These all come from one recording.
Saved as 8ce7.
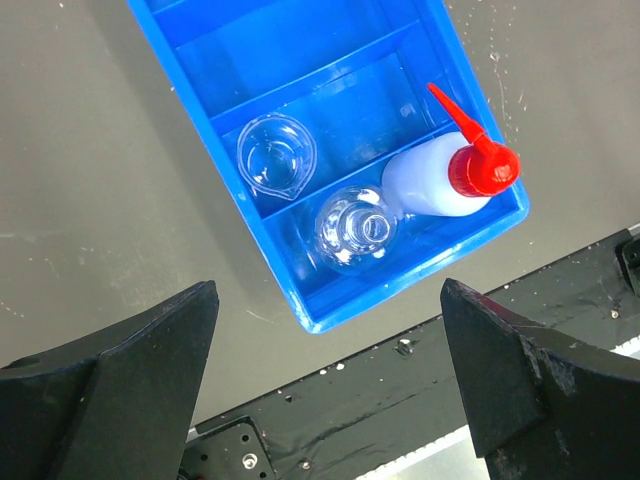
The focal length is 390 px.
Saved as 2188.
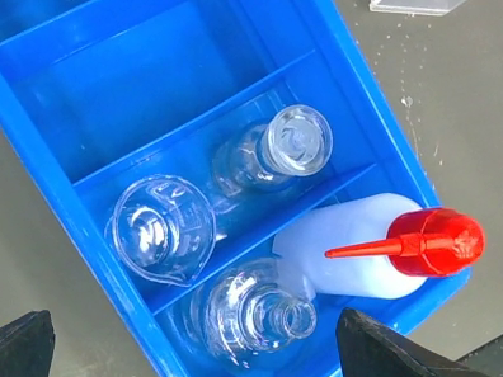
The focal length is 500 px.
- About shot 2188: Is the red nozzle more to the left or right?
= right
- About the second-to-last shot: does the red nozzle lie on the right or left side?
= right
